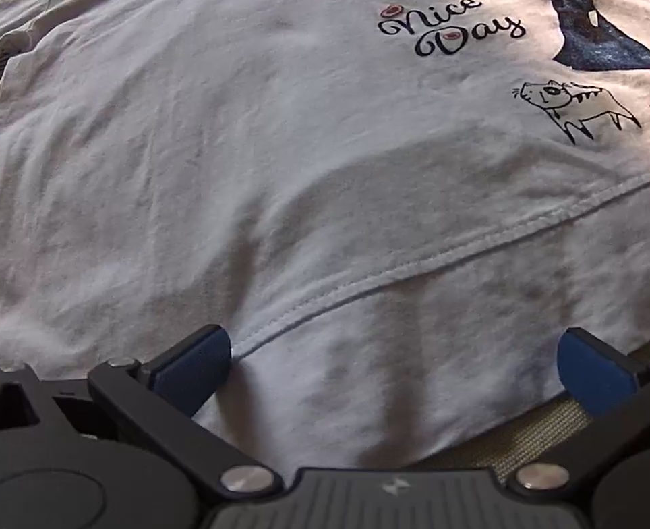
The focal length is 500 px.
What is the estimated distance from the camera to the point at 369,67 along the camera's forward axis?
223 millimetres

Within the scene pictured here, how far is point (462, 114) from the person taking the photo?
0.199 m

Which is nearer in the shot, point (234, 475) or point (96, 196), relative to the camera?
point (234, 475)

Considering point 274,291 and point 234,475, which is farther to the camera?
point 274,291

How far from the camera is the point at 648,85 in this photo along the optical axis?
8.02 inches

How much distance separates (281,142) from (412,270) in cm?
7.9

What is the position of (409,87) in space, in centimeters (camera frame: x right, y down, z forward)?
(3.7, -7.9, 21.2)

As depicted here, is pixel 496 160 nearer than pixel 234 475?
No

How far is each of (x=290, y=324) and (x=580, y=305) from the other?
95mm

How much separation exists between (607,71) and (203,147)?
0.654ft

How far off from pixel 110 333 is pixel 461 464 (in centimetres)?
12.0

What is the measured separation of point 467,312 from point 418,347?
0.020 metres

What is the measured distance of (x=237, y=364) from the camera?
0.152 m

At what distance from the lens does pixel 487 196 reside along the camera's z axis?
0.175 metres

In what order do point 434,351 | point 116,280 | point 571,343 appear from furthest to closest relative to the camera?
point 116,280
point 434,351
point 571,343

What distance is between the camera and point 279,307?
16.0 centimetres

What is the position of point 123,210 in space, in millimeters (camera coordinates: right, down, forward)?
(-82, -20, 191)

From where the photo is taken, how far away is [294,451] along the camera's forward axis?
136 mm

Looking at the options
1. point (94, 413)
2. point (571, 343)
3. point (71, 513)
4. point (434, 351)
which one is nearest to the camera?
point (71, 513)

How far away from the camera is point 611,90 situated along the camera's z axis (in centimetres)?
20.2

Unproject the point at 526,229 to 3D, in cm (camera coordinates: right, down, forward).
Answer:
(7.1, -1.2, 16.7)

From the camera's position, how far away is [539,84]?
20.7 cm

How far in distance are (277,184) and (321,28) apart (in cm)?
11.3
